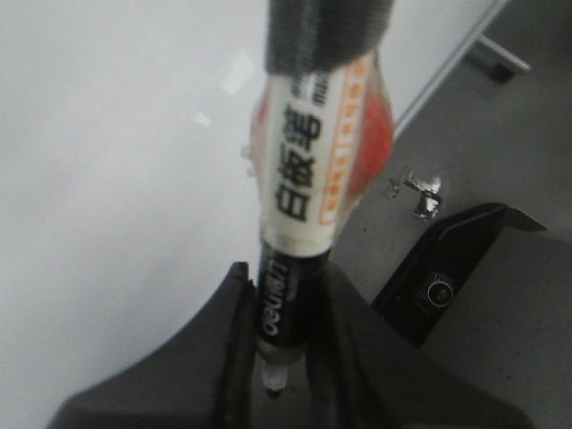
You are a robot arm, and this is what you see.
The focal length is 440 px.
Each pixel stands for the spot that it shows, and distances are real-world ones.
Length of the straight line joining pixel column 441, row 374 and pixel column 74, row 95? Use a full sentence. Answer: The direct distance between pixel column 441, row 374 and pixel column 74, row 95 works out to 0.22 meters.
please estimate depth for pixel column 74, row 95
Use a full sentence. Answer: Relative to the camera, pixel column 74, row 95 sits at a depth of 0.22 meters.
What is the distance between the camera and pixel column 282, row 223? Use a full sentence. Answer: Seen from the camera, pixel column 282, row 223 lies at a depth of 0.09 meters.
